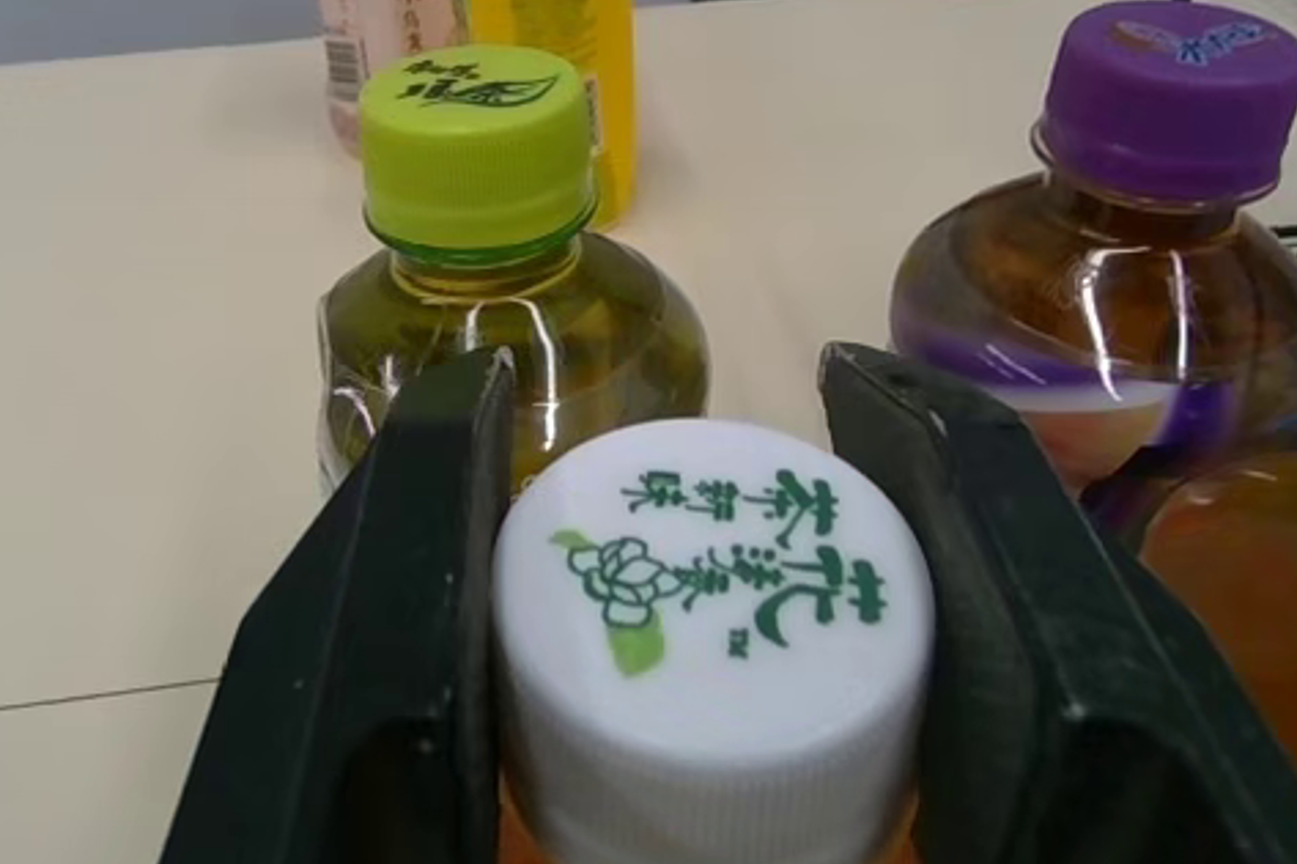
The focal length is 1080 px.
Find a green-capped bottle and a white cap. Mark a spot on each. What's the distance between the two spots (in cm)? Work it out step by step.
Green-capped bottle: at (475, 133), depth ≈ 12.5 cm
White cap: at (714, 607), depth ≈ 7.0 cm
Gap in the image plane ≈ 4.3 cm
Depth gap = 12.5 − 7.0 = 5.5 cm
Total distance = √(gap in the image plane² + depth gap²) = √(4.3² + 5.5²) = 7.0 cm
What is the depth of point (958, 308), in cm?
15.6
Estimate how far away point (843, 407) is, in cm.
9.6
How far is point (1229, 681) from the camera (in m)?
0.059
